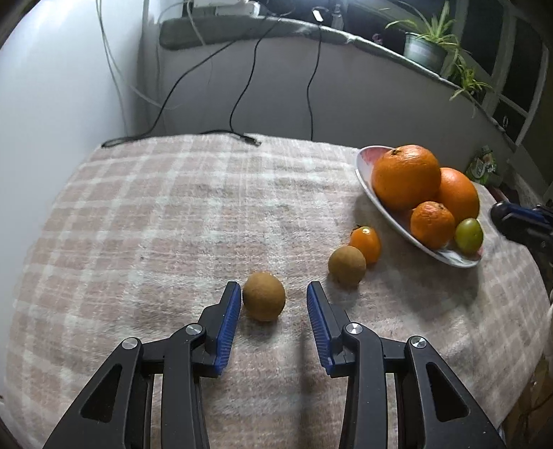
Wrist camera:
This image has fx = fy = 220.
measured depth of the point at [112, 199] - 16.5 cm
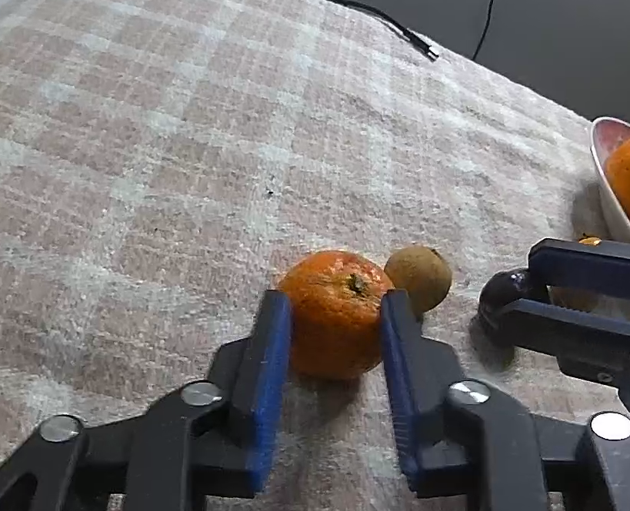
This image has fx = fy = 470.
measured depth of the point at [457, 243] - 20.3 cm
